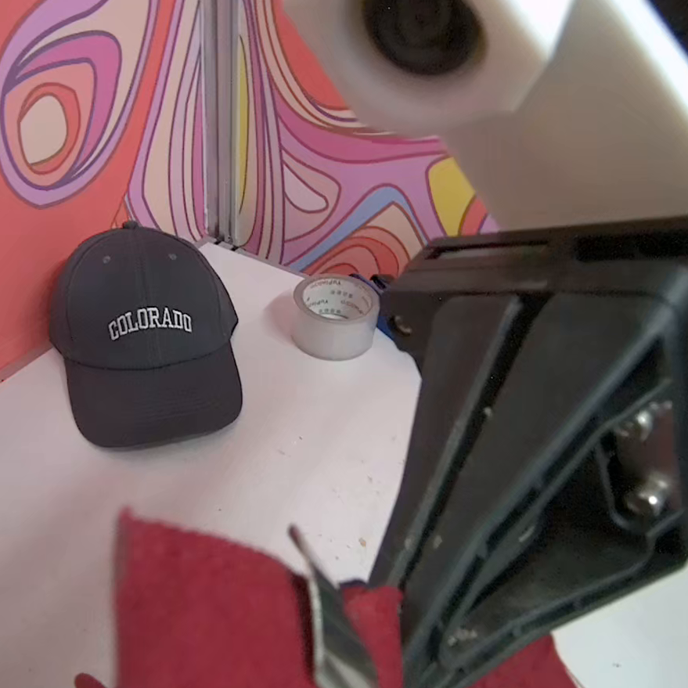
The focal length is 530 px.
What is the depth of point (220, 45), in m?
0.664
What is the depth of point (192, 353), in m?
0.520
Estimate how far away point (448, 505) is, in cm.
9.8
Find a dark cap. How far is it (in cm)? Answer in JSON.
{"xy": [143, 313], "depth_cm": 49.3}
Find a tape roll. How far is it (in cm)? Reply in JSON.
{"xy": [336, 303], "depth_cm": 61.2}
